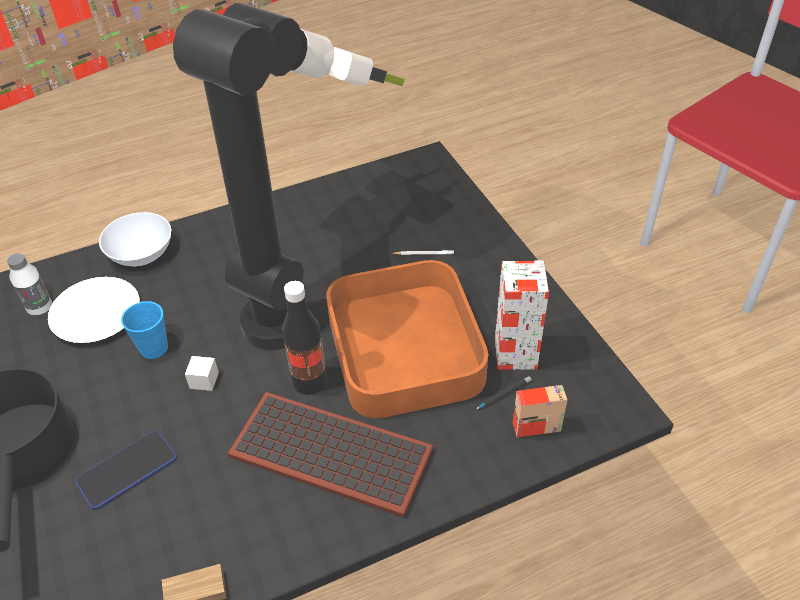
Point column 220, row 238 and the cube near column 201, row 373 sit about 1.2 feet from each other.
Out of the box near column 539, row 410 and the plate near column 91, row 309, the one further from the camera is the plate.
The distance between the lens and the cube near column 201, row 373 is 4.6 feet.
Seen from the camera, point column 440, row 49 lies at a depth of 11.5 feet.
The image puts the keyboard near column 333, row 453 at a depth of 4.3 feet.
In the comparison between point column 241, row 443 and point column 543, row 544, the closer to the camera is point column 241, row 443.
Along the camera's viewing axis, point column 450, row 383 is 4.5 feet out.
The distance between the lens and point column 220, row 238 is 5.6 feet.
